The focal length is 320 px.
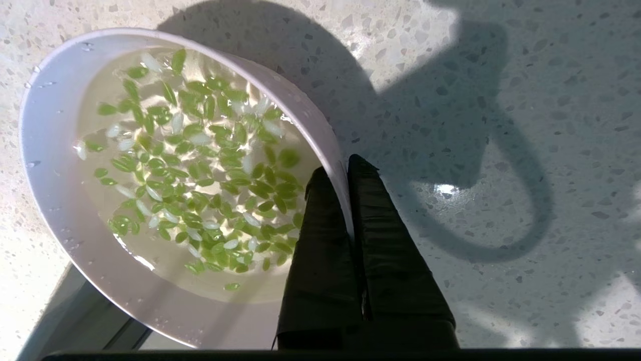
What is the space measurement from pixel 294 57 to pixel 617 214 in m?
0.144

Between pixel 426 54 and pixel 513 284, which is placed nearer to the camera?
pixel 426 54

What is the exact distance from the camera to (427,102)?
122 mm

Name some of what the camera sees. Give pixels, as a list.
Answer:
- bowl [55,165]

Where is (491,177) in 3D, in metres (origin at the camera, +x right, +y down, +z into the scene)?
(0.070, -0.002, 0.131)

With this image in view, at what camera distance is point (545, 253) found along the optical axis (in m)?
0.142

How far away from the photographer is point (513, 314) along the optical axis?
0.526 ft

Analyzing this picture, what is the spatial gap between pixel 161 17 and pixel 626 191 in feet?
0.639

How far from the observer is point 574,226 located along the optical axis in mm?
134

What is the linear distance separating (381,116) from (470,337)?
0.428ft

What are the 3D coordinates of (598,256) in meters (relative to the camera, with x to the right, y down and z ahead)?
(0.121, 0.032, 0.138)

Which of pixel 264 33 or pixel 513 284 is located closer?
pixel 264 33

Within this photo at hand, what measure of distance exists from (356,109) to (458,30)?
4.5 centimetres

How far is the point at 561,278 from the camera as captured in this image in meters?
0.146

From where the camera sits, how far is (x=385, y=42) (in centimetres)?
11.5

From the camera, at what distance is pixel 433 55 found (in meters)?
0.114

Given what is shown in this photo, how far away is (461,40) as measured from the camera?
11.1cm

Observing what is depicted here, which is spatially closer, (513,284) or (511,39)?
(511,39)
